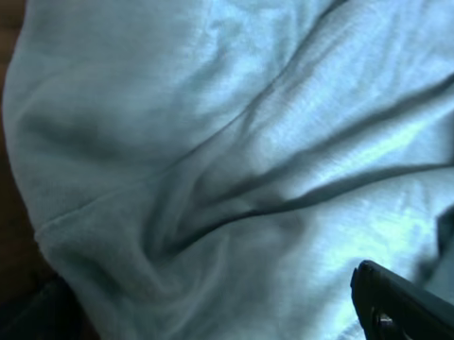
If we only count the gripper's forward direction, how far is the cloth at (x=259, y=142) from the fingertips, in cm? About 4.9 cm along the axis.
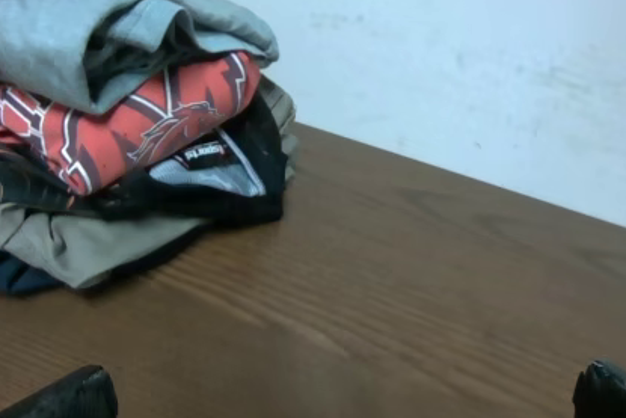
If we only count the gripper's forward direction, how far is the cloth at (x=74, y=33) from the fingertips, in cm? About 19.7 cm along the axis.
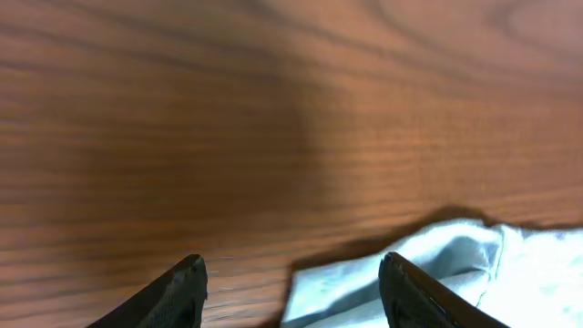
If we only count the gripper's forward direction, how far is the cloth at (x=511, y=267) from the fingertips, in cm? About 6.7 cm along the axis.
